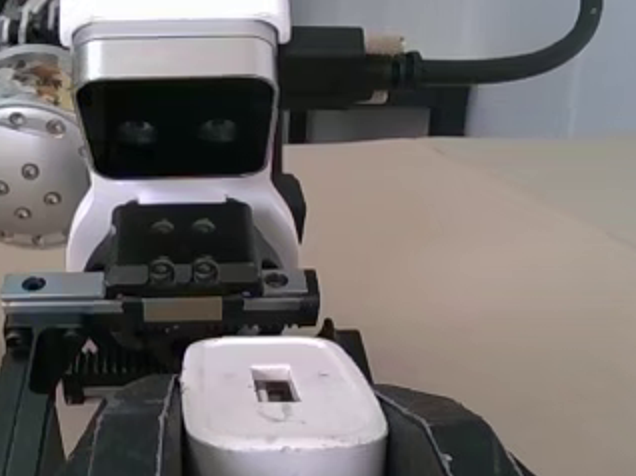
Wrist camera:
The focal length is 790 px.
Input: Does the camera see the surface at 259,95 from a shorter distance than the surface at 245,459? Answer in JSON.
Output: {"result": false}
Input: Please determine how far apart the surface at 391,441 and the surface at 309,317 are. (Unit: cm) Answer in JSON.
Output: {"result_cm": 9.6}
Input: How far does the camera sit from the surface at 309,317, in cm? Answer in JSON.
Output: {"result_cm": 18.1}
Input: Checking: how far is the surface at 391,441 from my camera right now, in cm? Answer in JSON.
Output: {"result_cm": 8.5}
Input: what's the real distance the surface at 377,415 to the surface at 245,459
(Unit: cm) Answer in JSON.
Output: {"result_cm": 1.6}
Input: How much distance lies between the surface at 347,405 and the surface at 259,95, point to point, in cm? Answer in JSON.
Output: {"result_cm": 9.2}
